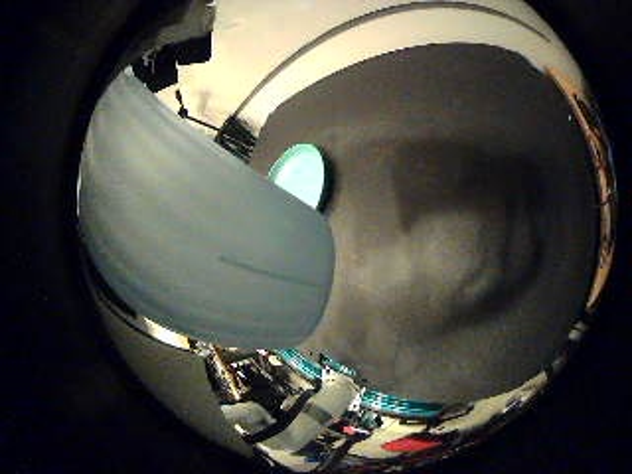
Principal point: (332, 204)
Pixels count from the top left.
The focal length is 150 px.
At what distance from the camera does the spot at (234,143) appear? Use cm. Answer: 80.2 centimetres
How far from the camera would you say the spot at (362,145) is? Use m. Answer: 0.308 metres
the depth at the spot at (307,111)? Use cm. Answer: 48.1 centimetres
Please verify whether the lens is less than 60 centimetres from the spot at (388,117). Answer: yes
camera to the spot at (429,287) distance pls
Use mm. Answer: 178 millimetres
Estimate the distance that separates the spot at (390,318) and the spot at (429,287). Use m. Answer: 0.081 metres
